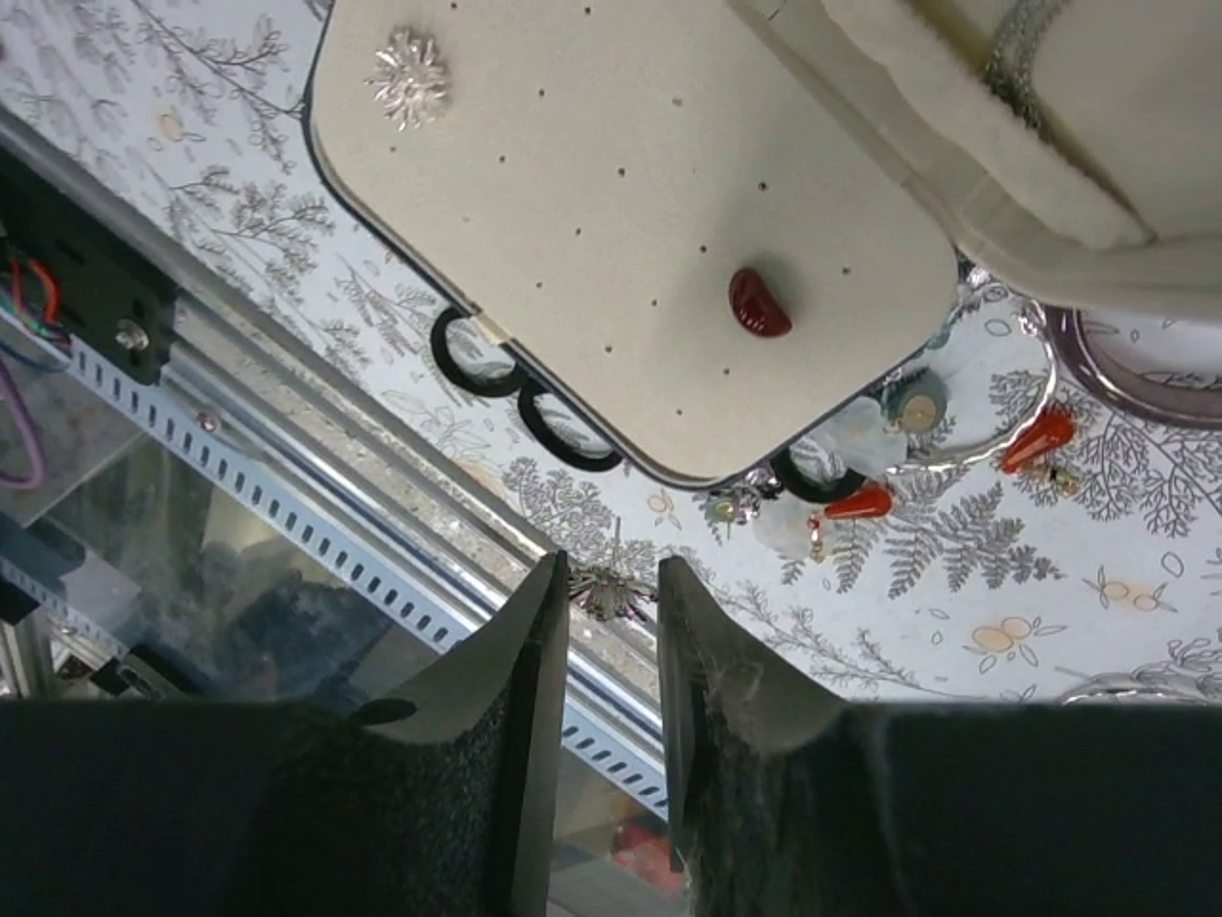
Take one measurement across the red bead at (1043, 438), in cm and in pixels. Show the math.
Actual span ≈ 2.2 cm
Opposite edges: (1010, 472), (1068, 414)
Span in pixels = sqrt((1068 - 1010)^2 + (472 - 414)^2) = 82 px
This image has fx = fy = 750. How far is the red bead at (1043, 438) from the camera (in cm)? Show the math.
Distance = focal length * actual span / span in pixels = 750 * 2.2 / 82 = 20.1 cm
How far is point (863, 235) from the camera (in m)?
0.158
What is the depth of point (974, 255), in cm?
15.1
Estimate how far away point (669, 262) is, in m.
0.180
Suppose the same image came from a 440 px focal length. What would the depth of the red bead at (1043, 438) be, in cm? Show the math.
Distance = focal length * actual span / span in pixels = 440 * 2.2 / 82 = 11.8 cm
